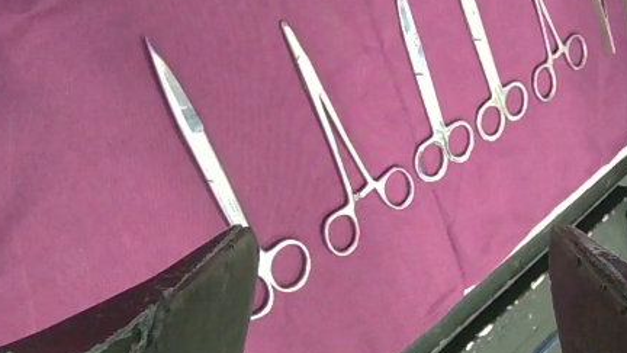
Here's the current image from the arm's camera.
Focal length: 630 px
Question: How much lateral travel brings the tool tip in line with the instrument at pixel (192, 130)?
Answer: Probably 10.3 cm left.

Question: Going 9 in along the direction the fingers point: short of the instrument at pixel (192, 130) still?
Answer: No.

